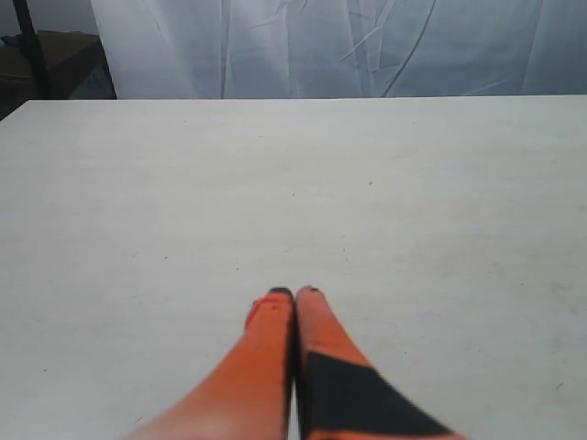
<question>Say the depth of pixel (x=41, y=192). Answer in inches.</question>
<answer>Approximately 19.0 inches.</answer>
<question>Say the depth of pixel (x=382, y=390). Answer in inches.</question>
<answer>Approximately 2.9 inches.</answer>
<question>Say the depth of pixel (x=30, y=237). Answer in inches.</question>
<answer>Approximately 16.6 inches.</answer>
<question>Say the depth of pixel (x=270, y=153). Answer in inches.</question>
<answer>Approximately 21.6 inches.</answer>
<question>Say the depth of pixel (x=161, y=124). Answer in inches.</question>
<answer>Approximately 24.4 inches.</answer>
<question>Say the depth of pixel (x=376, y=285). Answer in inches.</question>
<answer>Approximately 14.3 inches.</answer>
